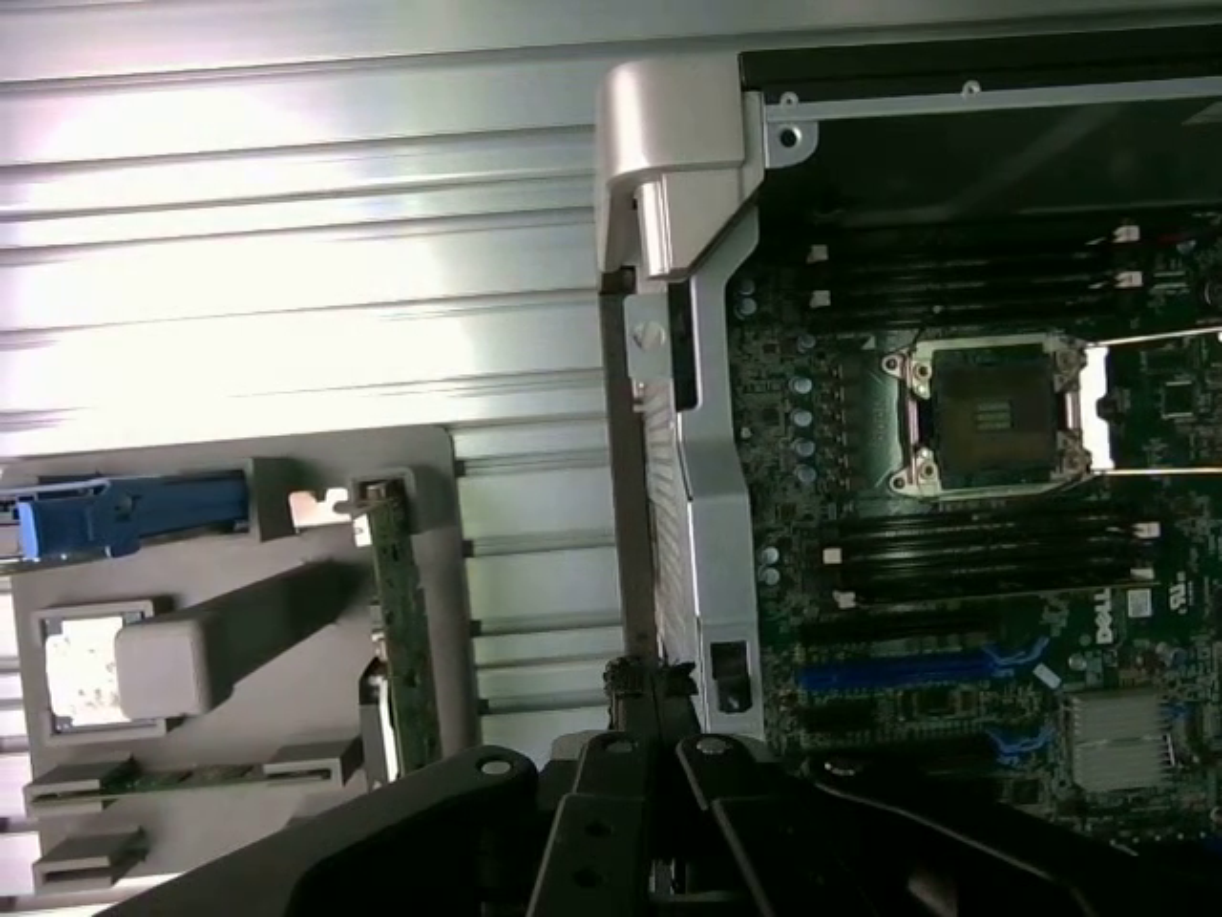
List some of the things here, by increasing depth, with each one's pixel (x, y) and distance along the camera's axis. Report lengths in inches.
blue plastic part: [90, 516], 8.7 in
black RAM slot: [842, 260], 13.6 in
black RAM slot: [863, 277], 13.6 in
black RAM slot: [839, 318], 13.7 in
blue plastic part: [1011, 751], 13.7 in
black RAM slot: [948, 291], 13.8 in
black RAM slot: [1095, 574], 13.8 in
metal CPU socket: [982, 417], 13.8 in
green computer motherboard: [982, 463], 13.9 in
black RAM slot: [955, 553], 13.9 in
black RAM slot: [1018, 568], 13.9 in
black RAM slot: [927, 528], 13.9 in
black RAM slot: [850, 627], 13.9 in
black RAM slot: [1049, 516], 13.9 in
gray parts tray: [306, 694], 14.4 in

